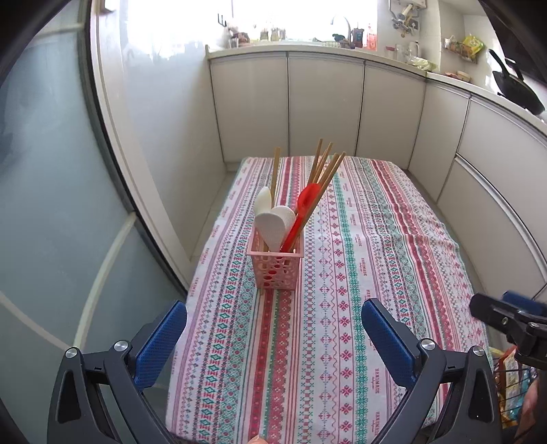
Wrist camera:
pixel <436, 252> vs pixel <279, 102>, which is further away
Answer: pixel <279, 102>
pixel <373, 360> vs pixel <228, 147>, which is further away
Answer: pixel <228, 147>
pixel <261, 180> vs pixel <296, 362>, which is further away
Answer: pixel <261, 180>
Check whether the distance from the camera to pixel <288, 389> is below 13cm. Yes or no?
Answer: no
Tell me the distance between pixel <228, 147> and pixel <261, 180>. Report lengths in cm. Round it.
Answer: about 72cm
